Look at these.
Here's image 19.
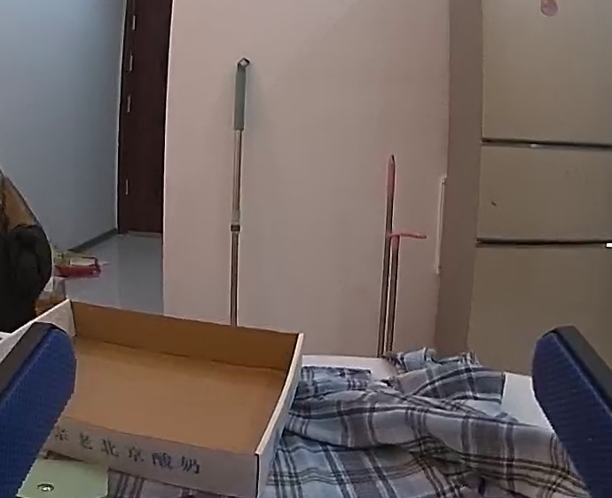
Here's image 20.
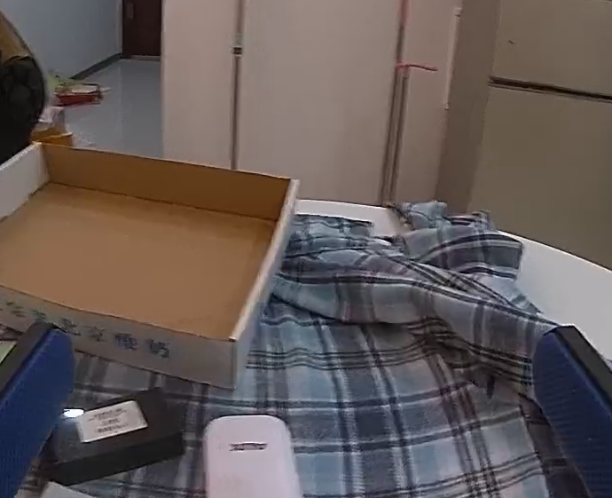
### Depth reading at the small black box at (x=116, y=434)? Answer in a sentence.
The scene depth at the small black box at (x=116, y=434) is 0.24 m.

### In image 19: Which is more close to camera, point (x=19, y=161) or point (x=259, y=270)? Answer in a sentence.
Of the two, point (x=19, y=161) and point (x=259, y=270), the one nearest the camera is point (x=259, y=270).

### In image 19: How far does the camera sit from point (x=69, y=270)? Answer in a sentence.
Looking through the camera, point (x=69, y=270) is about 3.20 m away.

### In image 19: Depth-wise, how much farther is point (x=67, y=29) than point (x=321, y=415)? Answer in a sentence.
The distance from the camera to point (x=67, y=29) minus the distance to point (x=321, y=415) comes out to 2.84 m.

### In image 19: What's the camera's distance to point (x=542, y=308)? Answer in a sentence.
From where the picture was taken, point (x=542, y=308) is about 1.34 m away.

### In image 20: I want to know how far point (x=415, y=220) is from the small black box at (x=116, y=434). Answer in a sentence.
The vector from point (x=415, y=220) to the small black box at (x=116, y=434) has a length of 0.31 m.

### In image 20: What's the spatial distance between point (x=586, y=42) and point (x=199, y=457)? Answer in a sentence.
The distance separating point (x=586, y=42) and point (x=199, y=457) is roughly 1.25 m.

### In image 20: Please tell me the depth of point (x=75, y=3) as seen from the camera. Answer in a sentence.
The range from the camera to point (x=75, y=3) is 3.28 m.

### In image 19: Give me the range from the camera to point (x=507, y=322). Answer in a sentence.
The scene depth at point (x=507, y=322) is 1.35 m.

